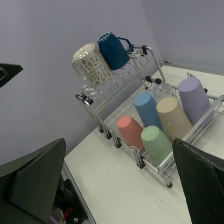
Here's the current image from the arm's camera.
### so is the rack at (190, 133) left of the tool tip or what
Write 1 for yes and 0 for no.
0

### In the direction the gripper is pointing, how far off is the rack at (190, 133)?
Looks like 0.198m.

